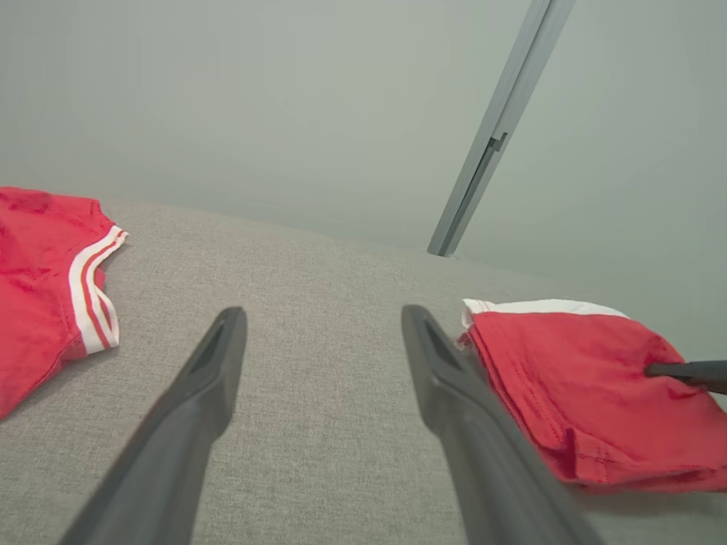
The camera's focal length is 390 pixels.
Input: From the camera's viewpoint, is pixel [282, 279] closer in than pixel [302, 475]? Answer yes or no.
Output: no
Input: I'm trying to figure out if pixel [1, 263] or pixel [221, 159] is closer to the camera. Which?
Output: pixel [1, 263]
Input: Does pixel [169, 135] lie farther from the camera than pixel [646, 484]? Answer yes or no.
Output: yes
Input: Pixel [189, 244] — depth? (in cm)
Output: approximately 37.8 cm
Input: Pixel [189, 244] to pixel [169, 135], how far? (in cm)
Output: approximately 40.1 cm
